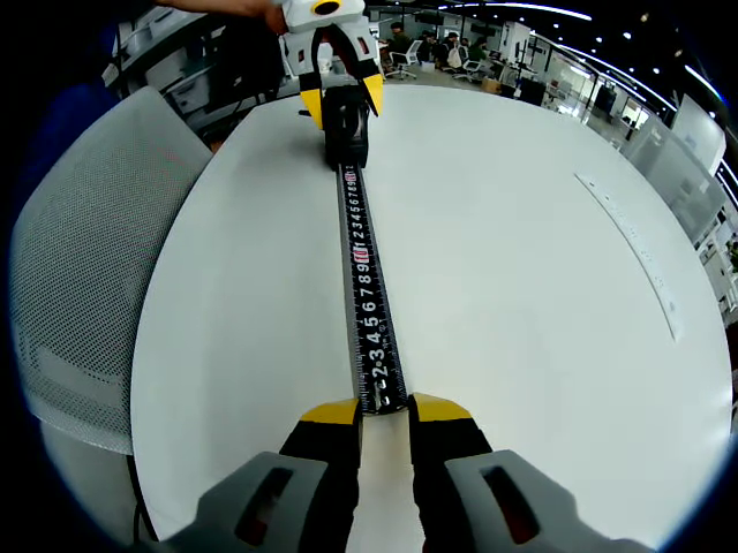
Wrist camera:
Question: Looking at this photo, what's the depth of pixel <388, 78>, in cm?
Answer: 329.4

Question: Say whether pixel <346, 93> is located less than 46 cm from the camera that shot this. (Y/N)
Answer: Y

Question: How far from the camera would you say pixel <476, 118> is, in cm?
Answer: 35.6

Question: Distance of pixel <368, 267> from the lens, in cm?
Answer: 15.9

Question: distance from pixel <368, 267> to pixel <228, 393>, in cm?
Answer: 12.7

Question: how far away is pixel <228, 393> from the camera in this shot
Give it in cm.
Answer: 12.6

